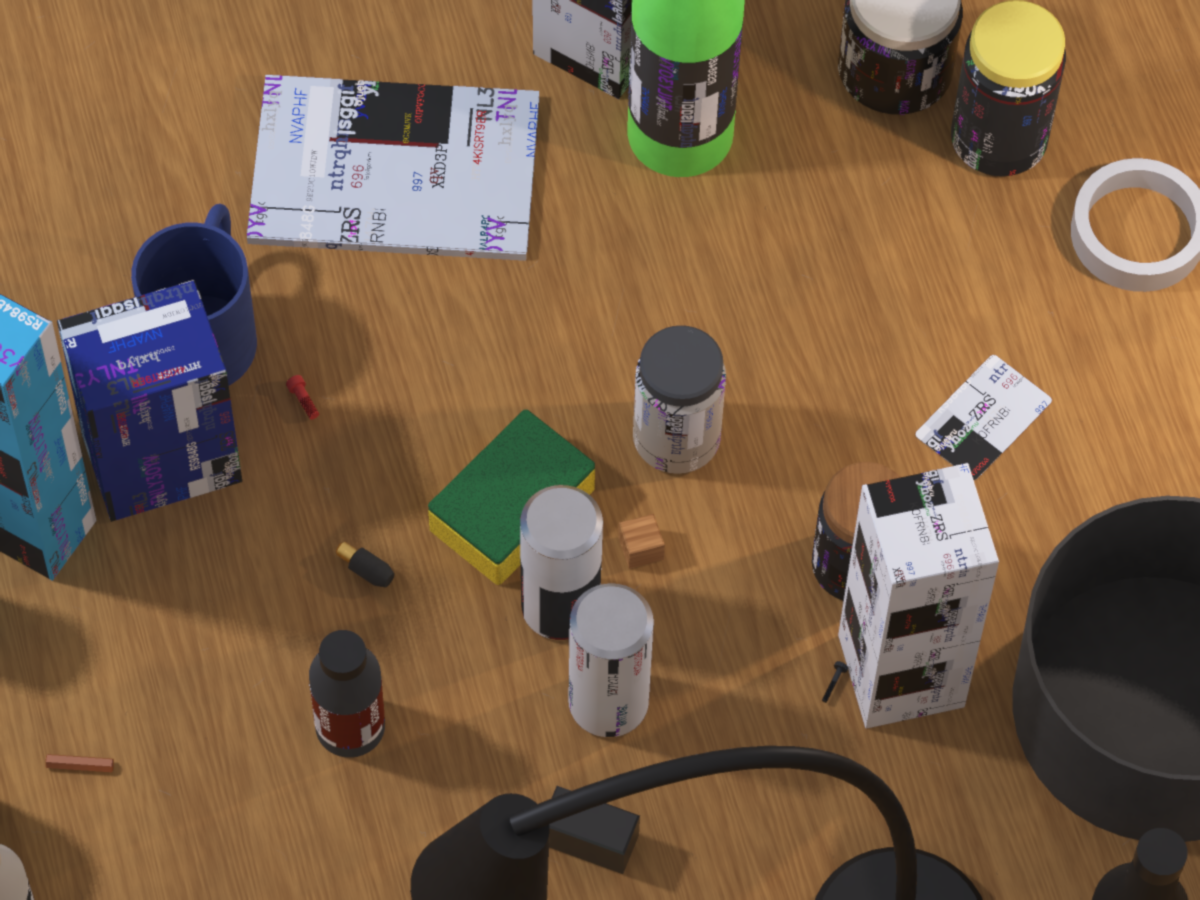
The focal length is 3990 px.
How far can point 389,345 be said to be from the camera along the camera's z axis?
277.3 cm

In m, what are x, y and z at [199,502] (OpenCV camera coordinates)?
(-0.273, 0.036, 2.715)

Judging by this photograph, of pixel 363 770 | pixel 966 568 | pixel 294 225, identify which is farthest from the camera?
pixel 294 225

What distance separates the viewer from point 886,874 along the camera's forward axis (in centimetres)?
257.9

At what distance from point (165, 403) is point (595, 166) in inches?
16.27

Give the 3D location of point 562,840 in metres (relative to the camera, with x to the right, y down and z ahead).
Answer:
(-0.024, 0.253, 2.582)

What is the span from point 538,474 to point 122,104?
1.433 ft

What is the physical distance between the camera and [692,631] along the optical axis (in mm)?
2676

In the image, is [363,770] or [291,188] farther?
[291,188]

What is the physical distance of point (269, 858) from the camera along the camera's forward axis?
259.7 cm

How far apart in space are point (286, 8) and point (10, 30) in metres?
0.200

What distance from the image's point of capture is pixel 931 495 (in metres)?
2.473

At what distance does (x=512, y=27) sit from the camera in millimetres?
2894

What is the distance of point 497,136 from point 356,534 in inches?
12.77

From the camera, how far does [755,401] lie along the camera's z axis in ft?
9.043

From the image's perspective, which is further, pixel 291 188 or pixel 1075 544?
pixel 291 188

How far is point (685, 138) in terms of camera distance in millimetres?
2792
